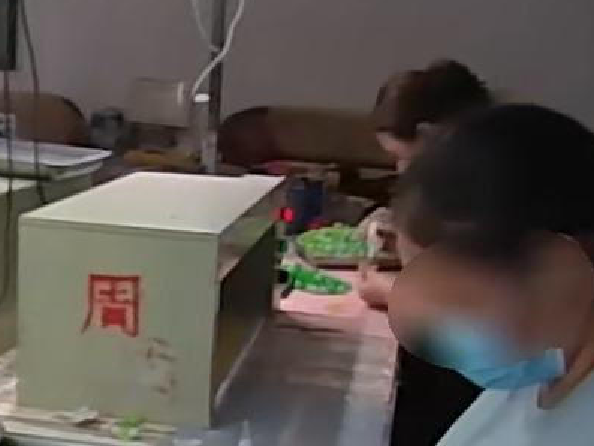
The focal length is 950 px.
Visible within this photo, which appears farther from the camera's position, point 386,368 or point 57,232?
point 386,368

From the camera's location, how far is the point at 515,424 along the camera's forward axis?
2.676 feet

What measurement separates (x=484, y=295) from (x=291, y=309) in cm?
99.4

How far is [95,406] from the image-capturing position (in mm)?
1283

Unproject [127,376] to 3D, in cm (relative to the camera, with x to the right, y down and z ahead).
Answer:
(-22.7, 20.6, 127.2)

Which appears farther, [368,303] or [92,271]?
[368,303]

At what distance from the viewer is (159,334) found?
49.24 inches

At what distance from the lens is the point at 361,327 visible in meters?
1.634

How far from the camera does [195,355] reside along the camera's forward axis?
1.235m

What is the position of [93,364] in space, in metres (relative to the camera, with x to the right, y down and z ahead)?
(-0.275, 0.192, 1.277)

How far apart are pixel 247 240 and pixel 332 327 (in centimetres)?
25.8

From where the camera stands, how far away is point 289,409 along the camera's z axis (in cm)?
132.8

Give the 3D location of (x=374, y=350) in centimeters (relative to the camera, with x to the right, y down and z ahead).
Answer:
(12.2, 20.2, 151.9)

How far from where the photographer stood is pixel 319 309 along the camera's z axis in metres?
1.763

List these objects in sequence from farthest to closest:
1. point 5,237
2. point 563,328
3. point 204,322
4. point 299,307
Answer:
point 299,307, point 5,237, point 204,322, point 563,328

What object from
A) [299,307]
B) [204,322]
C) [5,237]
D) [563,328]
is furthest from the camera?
[299,307]

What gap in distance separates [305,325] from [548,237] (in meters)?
0.913

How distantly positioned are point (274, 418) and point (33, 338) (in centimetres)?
34.7

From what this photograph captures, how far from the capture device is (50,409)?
1.294 metres

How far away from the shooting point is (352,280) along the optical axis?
1.858m

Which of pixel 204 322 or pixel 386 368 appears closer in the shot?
pixel 204 322

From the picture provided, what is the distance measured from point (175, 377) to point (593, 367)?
64.2cm

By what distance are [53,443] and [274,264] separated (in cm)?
62.5
